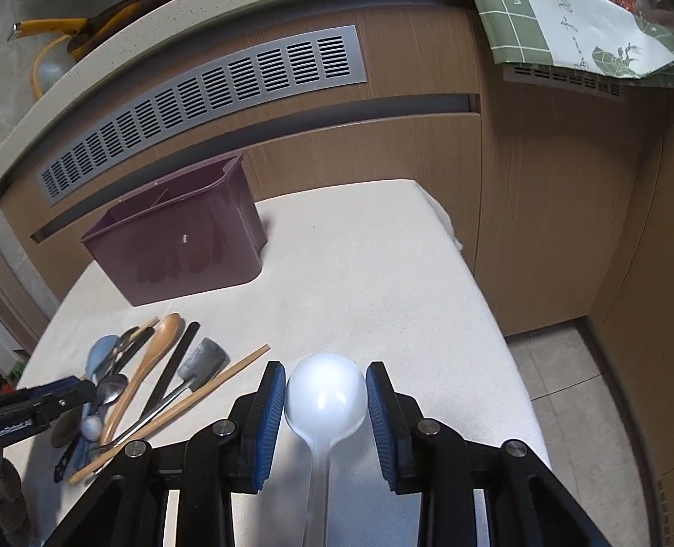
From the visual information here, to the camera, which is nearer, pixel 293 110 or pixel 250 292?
pixel 250 292

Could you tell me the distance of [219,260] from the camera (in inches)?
10.18

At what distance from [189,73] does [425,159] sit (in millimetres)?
333

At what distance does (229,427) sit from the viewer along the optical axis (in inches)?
2.79

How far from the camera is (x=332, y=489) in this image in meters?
0.128

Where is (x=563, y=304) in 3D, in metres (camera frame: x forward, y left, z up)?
(0.567, -0.543, -0.063)

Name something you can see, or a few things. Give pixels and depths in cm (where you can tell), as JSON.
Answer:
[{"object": "long grey vent grille", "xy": [210, 104], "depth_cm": 31.8}, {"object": "white ladle", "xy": [325, 393], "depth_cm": 10.0}, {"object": "cream cloth-covered table", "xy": [375, 274], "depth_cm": 25.2}, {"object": "maroon holder", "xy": [180, 251], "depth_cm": 24.7}, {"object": "pale speckled countertop", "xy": [239, 7]}]

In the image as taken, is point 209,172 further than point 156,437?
Yes

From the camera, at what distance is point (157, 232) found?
0.232m

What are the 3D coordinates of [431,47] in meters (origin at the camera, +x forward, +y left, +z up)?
(0.281, -0.120, 0.283)

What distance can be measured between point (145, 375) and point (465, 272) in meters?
0.285

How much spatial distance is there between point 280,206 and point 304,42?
221 millimetres

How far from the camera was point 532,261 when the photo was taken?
1.596 feet

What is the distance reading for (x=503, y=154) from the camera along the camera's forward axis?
0.366 metres

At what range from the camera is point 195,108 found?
318 mm

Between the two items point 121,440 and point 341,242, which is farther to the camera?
point 341,242

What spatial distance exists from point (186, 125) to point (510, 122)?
44.5 centimetres

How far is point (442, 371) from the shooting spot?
0.172 meters
